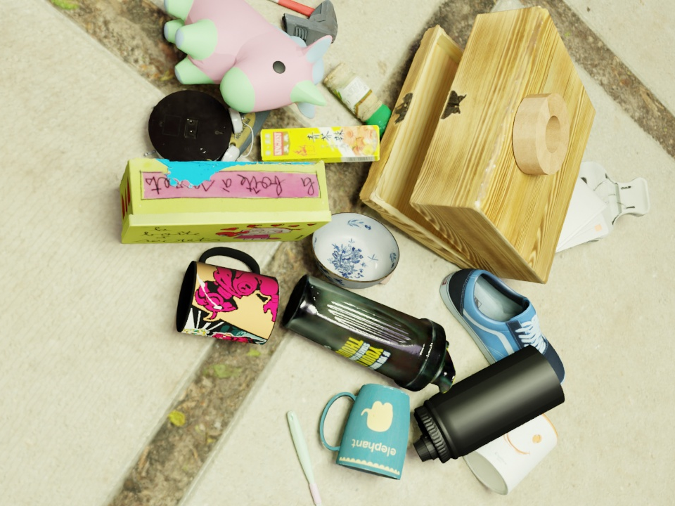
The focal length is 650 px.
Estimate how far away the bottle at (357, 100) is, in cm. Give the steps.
Edges: (331, 71), (386, 127)
Actual span ≈ 10.7 cm
Apparent span = √((386 − 331)² + (127 − 71)²) = 78 px
Depth = focal length × actual span ÷ apparent span = 650 × 10.7 ÷ 78 = 89.2 cm
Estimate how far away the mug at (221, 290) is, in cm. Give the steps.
Edges: (179, 295), (279, 295)
Actual span ≈ 11.7 cm
Apparent span = 279 − 179 = 100 px
Depth = focal length × actual span ÷ apparent span = 650 × 11.7 ÷ 100 = 76.0 cm
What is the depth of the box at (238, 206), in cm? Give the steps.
Edges: (121, 200), (328, 200)
Actual span ≈ 23.6 cm
Apparent span = 328 − 121 = 207 px
Depth = focal length × actual span ÷ apparent span = 650 × 23.6 ÷ 207 = 74.1 cm
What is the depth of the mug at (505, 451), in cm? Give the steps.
Edges: (476, 478), (557, 434)
Actual span ≈ 12.6 cm
Apparent span = √((557 − 476)² + (478 − 434)²) = 92 px
Depth = focal length × actual span ÷ apparent span = 650 × 12.6 ÷ 92 = 89.0 cm
